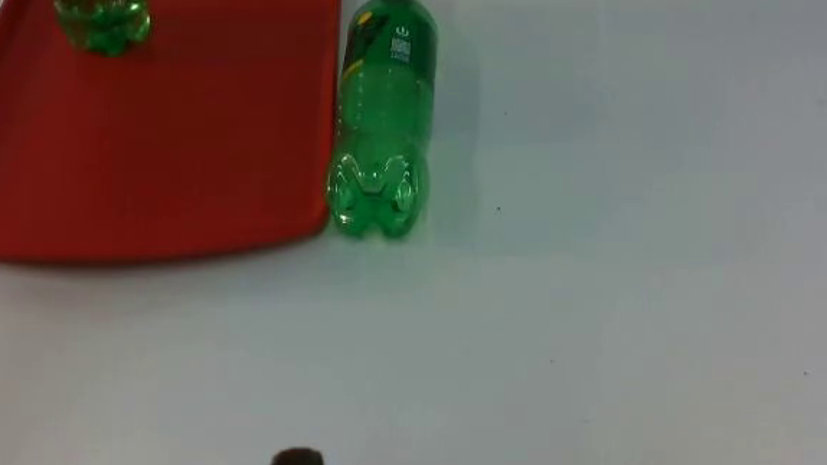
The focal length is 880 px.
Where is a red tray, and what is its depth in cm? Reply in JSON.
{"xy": [185, 147], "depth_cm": 57.6}
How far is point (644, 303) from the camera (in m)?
0.48
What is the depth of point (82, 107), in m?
0.61
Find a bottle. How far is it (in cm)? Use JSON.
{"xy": [376, 176], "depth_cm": 48.1}
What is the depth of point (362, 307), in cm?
48.5
